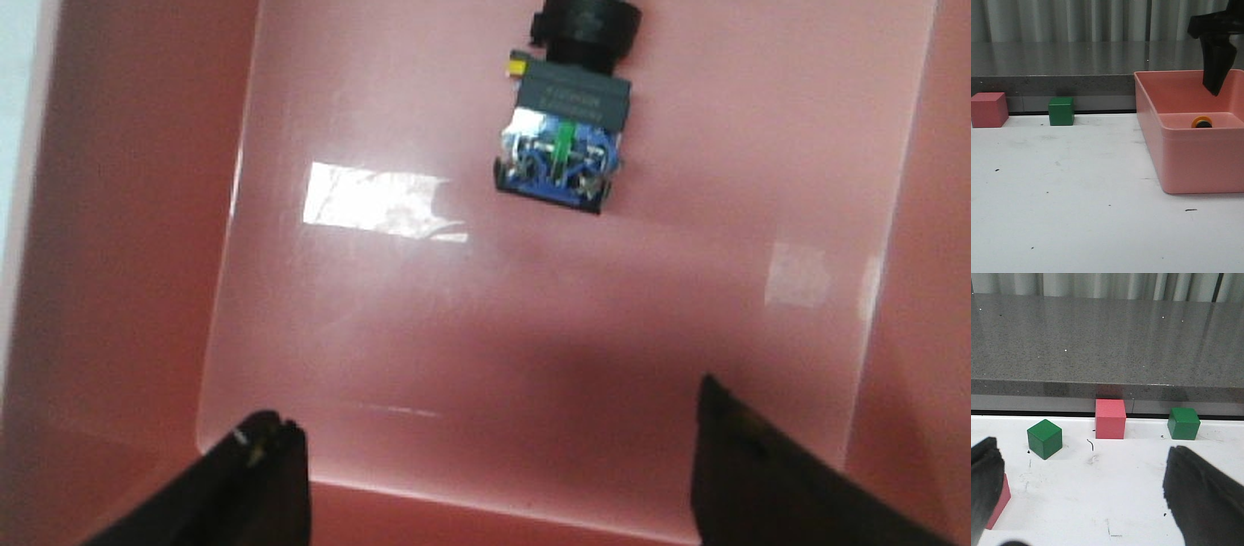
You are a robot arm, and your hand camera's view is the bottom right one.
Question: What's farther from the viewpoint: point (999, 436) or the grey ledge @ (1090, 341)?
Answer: grey ledge @ (1090, 341)

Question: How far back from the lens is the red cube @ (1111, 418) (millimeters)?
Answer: 551

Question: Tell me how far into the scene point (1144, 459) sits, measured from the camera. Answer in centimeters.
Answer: 54.8

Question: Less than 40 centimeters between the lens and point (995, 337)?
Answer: no

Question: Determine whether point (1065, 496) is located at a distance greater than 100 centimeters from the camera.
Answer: no

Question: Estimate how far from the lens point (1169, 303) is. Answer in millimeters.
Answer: 1073

